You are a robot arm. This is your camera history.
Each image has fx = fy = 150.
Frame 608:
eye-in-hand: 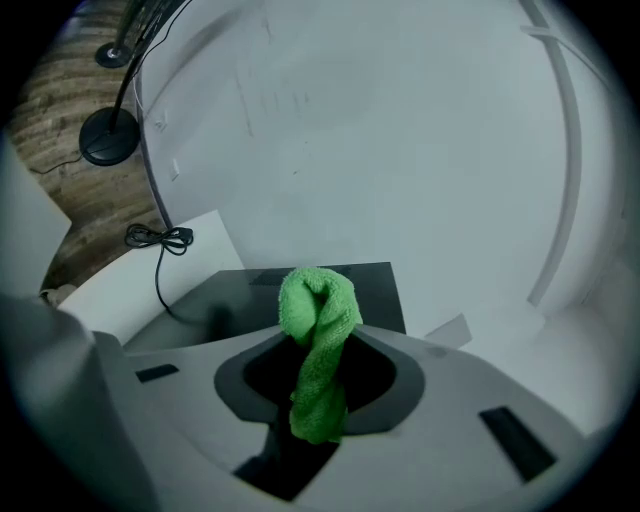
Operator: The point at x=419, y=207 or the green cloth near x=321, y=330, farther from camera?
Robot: point at x=419, y=207
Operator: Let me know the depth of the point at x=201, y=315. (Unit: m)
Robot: 0.215
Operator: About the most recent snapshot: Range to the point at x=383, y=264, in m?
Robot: 0.253
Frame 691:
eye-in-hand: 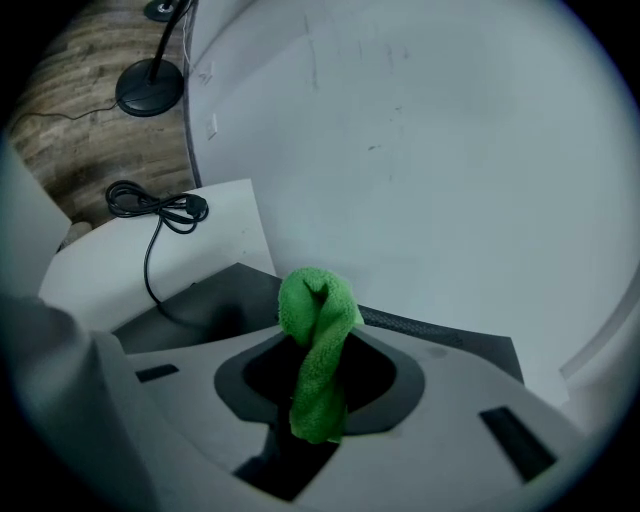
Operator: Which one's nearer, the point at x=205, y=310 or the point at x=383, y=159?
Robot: point at x=205, y=310
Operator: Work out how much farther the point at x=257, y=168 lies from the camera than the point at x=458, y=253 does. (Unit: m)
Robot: 0.174
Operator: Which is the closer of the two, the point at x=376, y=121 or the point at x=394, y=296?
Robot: point at x=376, y=121
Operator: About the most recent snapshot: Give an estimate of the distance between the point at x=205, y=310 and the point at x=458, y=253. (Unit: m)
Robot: 0.487
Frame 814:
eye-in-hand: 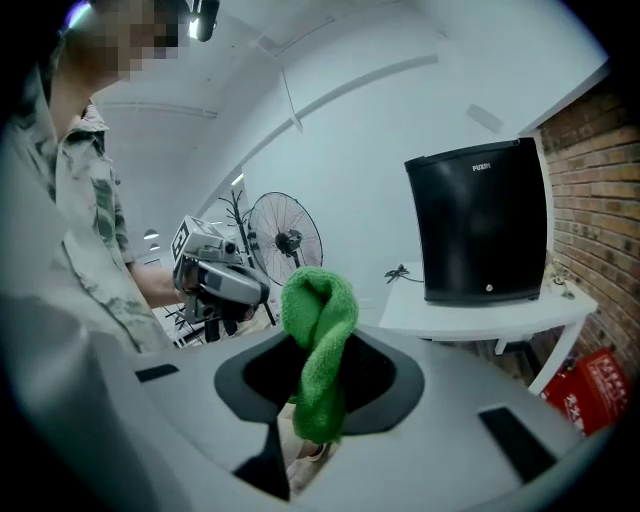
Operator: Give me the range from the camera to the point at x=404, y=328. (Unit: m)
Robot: 0.376
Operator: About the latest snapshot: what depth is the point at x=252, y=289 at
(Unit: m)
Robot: 0.156
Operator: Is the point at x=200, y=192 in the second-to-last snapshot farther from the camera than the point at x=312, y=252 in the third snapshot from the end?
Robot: No
